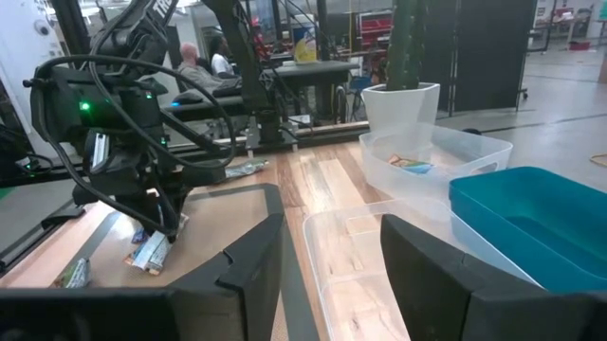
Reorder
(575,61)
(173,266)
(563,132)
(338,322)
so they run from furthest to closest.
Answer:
(575,61) > (563,132) > (173,266) > (338,322)

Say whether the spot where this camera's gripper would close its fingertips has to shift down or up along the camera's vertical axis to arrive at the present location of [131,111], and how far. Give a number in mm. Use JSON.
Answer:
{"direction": "up", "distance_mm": 89}

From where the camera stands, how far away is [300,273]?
350 mm

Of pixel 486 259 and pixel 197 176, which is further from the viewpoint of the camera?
pixel 197 176

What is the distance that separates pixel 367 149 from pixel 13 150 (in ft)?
2.595

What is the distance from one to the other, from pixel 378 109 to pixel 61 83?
1.567 ft

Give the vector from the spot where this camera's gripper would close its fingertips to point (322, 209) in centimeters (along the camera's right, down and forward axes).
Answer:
(1.5, 4.0, 36.7)

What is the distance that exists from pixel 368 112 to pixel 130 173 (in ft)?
1.471

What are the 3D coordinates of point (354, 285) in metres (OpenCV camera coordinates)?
(0.051, 0.120, 0.323)

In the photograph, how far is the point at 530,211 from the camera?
39.4cm

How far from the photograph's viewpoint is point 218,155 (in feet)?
2.425

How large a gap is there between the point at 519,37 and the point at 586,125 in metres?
1.109

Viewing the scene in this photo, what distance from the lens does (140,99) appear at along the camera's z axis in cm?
36.5

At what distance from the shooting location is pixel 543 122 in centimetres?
324.0

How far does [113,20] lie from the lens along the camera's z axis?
0.376 meters

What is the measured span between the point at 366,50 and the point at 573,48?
3.257 meters

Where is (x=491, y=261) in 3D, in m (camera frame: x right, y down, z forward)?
(0.194, 0.094, 0.319)

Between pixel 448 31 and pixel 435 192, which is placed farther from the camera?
pixel 448 31

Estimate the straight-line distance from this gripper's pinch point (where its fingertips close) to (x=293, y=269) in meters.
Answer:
0.265

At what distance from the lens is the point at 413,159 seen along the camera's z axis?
58.3 cm

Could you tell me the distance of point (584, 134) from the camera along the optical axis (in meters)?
2.820

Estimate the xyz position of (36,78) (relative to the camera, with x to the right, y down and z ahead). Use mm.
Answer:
(-269, -93, 304)

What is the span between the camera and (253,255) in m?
0.073

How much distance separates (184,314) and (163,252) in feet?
1.287

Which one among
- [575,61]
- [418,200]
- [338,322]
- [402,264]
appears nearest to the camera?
[402,264]

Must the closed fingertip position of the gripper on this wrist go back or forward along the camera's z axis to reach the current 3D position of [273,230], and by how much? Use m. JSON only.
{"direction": "back", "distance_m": 0.020}
